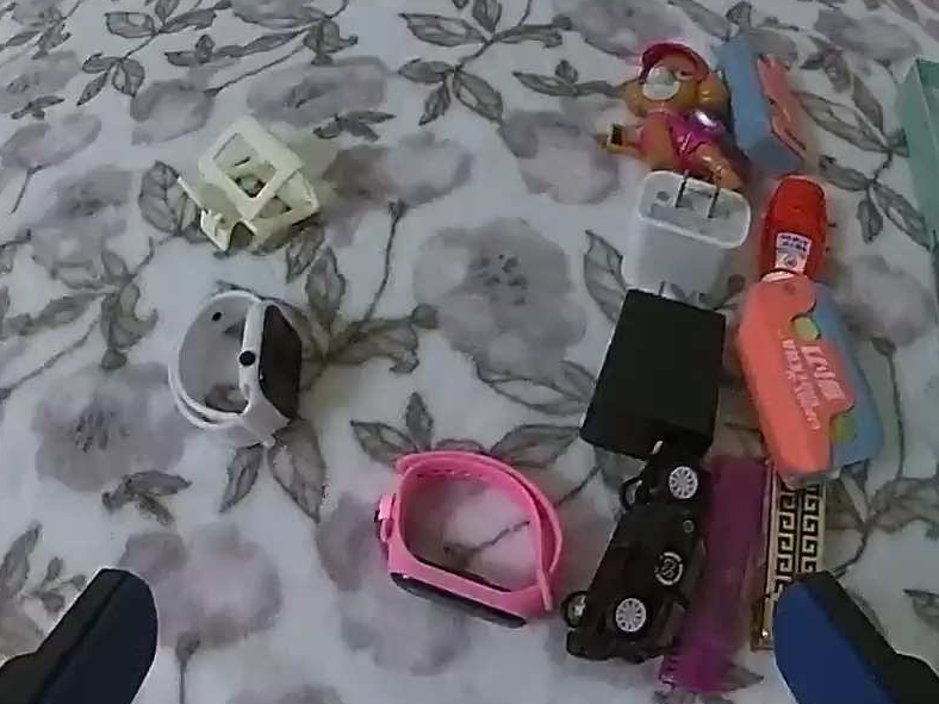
To move the black toy car at (632, 605) onto the spot of the pink watch at (414, 573) by the shortest path, which way does it go in the image, left or right? Answer: left
To move the black toy car at (632, 605) away from the middle of the image, do I slide it left or right? Answer: right
